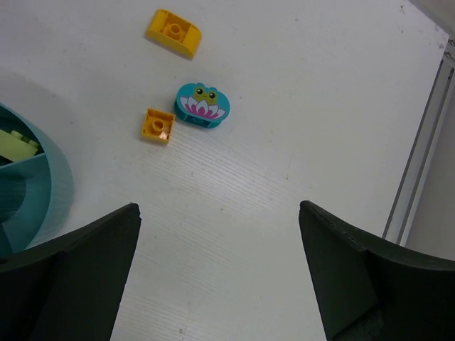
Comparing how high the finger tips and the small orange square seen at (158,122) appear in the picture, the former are lower.
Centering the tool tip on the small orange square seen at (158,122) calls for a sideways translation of 74 mm to the left.
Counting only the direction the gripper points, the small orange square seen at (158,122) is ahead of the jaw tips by 168 mm.
